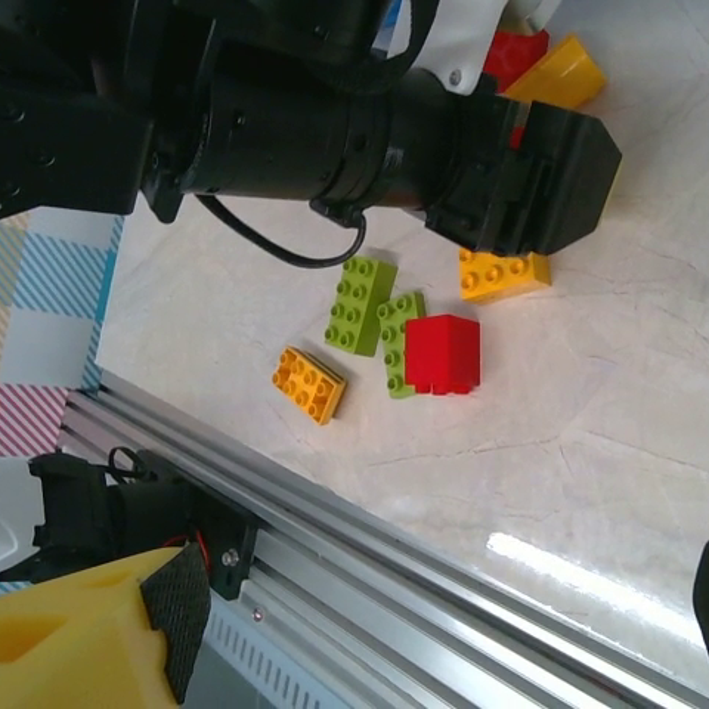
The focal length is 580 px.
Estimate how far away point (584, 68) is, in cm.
29.1
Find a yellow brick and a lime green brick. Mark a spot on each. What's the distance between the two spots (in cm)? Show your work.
Yellow brick: pixel (310, 384), depth ≈ 40.1 cm
Lime green brick: pixel (367, 281), depth ≈ 38.1 cm
Difference in the image plane ≈ 8.0 cm
Depth difference = 40.1 - 38.1 = 2.0 cm
Total distance = √(difference in the image plane² + depth difference²) = √(8.0² + 2.0²) = 8.2 cm
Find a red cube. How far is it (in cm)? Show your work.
Pixel: (442, 343)
Opposite edges: (443, 315), (443, 395)
Apparent size = 395 - 315 = 80 px
Actual size ≈ 4.4 cm
Distance = focal length × actual size / apparent size = 580 × 4.4 / 80 = 31.9 cm
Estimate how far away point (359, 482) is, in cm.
39.0
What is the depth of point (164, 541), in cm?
46.6
